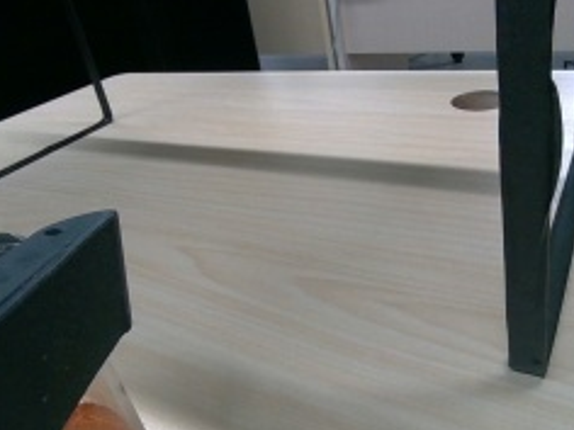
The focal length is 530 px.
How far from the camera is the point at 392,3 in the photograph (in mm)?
1731

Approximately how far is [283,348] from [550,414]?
0.10 meters

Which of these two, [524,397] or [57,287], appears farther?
[524,397]

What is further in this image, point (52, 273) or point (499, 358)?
point (499, 358)

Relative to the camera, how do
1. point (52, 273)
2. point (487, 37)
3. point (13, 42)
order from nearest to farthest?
point (52, 273) < point (13, 42) < point (487, 37)

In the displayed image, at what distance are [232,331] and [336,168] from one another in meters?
0.17

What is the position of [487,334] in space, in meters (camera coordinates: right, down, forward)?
(0.082, 0.049, 0.213)

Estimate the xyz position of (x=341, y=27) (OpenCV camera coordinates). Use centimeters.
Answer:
(20.0, -68.0, 188.2)

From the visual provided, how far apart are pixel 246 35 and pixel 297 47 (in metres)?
0.59

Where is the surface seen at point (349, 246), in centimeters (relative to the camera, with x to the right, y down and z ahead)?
(3.4, 1.7, 28.4)

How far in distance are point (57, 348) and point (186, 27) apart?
4.467 feet

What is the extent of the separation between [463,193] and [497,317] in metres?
0.11

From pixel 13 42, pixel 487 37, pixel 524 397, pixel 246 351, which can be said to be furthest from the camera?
pixel 487 37

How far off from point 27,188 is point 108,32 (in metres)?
0.89

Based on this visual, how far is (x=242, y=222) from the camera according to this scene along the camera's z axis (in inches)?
12.75

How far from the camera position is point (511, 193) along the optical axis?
16.2 cm

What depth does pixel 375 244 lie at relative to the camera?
0.28 m

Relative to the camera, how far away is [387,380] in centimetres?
20.1

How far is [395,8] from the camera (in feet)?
5.70

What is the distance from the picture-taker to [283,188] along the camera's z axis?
357mm

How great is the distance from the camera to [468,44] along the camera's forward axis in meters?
1.68

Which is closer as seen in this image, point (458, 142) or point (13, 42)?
point (458, 142)

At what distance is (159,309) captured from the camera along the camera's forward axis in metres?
0.26
